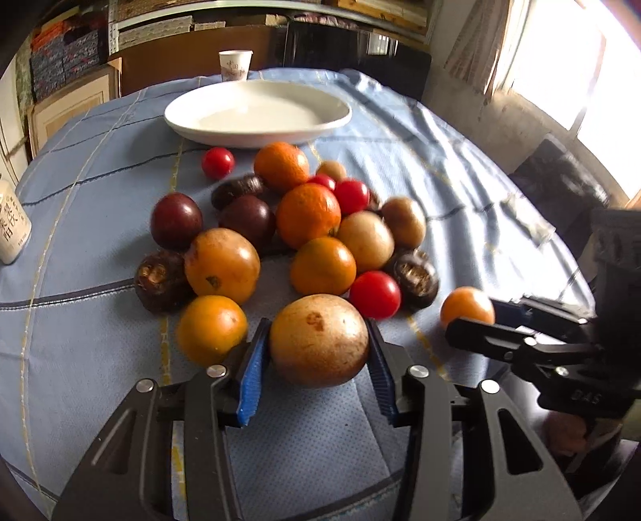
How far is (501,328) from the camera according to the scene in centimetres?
10.2

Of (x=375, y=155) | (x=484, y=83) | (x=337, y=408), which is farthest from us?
(x=484, y=83)

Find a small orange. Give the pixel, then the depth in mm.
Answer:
(211,329), 104 mm

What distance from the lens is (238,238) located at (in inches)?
5.16

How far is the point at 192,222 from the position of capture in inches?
5.98

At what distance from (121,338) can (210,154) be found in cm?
16.9

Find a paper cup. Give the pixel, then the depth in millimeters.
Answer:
(235,66), 372 millimeters

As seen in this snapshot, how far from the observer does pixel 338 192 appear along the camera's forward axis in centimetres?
17.7

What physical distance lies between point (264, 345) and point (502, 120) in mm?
1655

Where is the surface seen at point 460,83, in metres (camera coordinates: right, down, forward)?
(0.914, -1.147, 1.046)

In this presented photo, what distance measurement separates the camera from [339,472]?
8.9 cm

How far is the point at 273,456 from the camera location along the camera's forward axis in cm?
9.3

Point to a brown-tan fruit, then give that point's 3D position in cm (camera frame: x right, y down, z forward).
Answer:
(319,341), at (0.1, 3.0, 9.4)

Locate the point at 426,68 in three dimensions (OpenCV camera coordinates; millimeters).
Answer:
(729, -1299, 1126)

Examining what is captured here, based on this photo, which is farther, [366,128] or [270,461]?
[366,128]

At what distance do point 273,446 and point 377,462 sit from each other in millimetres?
54

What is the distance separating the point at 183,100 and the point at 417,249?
37.3 cm

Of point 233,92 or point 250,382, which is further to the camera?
point 233,92

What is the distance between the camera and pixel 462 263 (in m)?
0.198

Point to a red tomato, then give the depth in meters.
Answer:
(375,293), 0.136 meters

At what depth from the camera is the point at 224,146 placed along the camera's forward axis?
0.224 m
